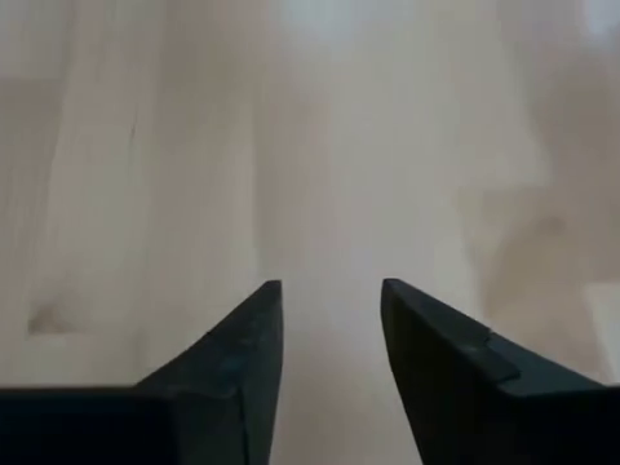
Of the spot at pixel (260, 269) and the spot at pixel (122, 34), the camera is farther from the spot at pixel (122, 34).
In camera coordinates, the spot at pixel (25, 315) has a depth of 0.164 metres.
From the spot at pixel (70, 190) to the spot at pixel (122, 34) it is 0.093 metres.
